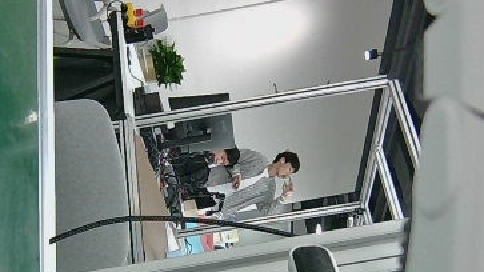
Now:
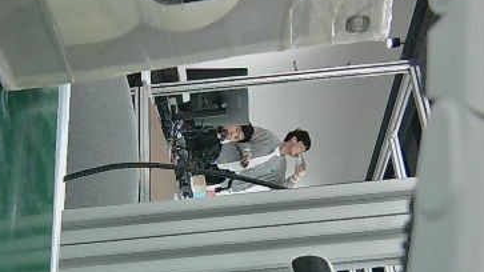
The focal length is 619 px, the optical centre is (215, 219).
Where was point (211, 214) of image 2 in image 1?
[205, 269]
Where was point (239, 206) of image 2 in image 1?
[233, 259]
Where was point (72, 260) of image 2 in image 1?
out of view
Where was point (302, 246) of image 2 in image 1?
out of view
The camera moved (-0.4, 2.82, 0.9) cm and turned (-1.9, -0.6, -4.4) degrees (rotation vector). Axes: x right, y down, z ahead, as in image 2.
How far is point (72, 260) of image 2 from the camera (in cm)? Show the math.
Match in image 1: out of view, so can't triangulate
Depth by eye ≈ 47.4 cm
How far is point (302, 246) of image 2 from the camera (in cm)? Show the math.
Match in image 1: out of view, so can't triangulate
Depth by eye ≈ 47.5 cm
